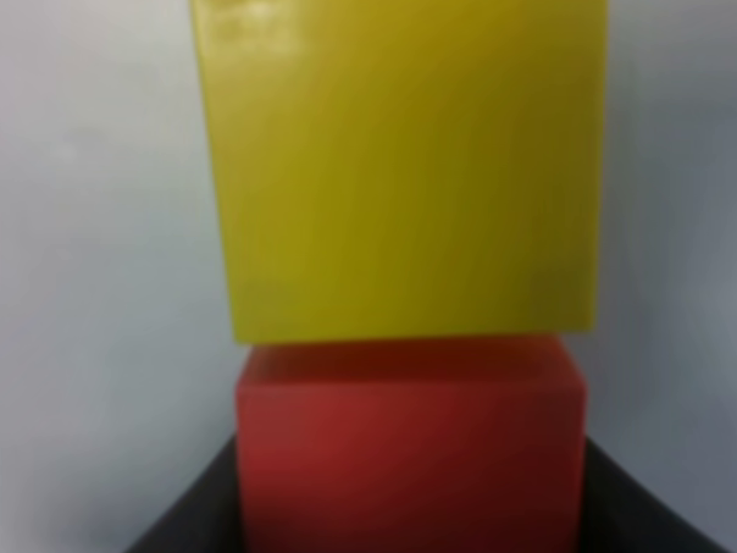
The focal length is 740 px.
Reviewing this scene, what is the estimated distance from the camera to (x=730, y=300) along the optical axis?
11.6 centimetres

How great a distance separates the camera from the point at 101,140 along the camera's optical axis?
0.106 meters

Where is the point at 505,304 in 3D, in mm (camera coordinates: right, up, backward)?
(16, -3, -84)

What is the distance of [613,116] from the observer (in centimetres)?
10.8

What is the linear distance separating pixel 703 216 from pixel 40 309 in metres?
0.101

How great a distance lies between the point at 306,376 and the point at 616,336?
0.179 feet

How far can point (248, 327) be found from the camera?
85mm

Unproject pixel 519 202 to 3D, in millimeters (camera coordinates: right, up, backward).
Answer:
(16, 8, -81)

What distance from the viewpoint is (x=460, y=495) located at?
0.305ft

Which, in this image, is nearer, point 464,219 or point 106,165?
point 464,219

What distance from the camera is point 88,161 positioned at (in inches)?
4.22

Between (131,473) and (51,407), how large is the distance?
2.7 cm

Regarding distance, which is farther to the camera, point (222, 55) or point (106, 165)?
point (106, 165)

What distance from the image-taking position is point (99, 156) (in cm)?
10.7

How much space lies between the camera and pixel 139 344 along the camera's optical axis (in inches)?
4.57

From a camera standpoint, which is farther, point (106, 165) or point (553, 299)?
point (106, 165)

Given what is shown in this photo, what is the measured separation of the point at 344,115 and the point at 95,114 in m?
0.045

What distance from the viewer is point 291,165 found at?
0.262ft

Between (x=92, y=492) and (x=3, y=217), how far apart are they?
4.8 cm

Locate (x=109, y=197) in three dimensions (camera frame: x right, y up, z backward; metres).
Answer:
(-0.038, 0.012, -0.109)
